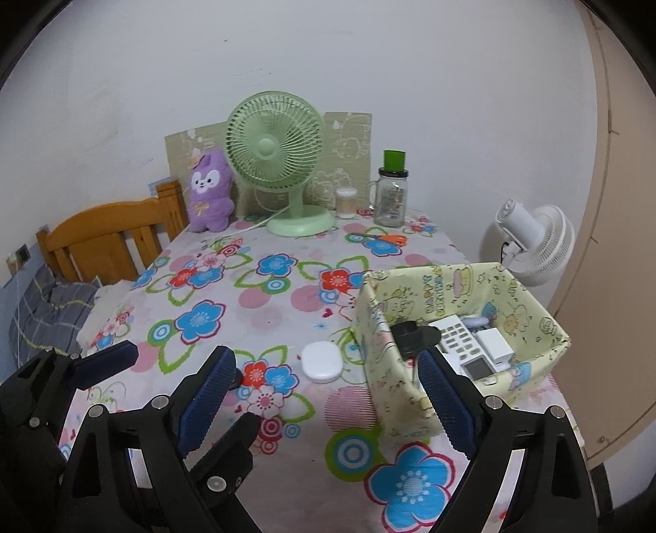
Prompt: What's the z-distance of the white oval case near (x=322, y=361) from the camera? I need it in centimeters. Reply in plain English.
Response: The distance from the camera to the white oval case near (x=322, y=361) is 26.8 cm.

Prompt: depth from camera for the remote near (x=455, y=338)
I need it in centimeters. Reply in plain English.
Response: The range from the camera to the remote near (x=455, y=338) is 26.7 cm.

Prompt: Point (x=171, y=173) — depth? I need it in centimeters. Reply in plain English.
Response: The z-distance from the camera to point (x=171, y=173) is 61.1 cm.

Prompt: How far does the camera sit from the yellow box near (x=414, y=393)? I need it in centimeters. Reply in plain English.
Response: The camera sees the yellow box near (x=414, y=393) at a depth of 14.5 cm.

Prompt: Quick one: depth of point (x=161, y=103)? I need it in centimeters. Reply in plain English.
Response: Point (x=161, y=103) appears at a camera distance of 47.8 cm.

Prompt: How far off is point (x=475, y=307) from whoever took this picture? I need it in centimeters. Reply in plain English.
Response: The depth of point (x=475, y=307) is 30.2 cm.

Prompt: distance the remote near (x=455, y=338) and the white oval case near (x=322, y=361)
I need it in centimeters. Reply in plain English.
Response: Between the remote near (x=455, y=338) and the white oval case near (x=322, y=361), the distance is 16.0 cm.

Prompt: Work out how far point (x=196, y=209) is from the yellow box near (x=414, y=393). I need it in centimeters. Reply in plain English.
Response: Measured in 3D, the distance from point (x=196, y=209) to the yellow box near (x=414, y=393) is 64.3 cm.

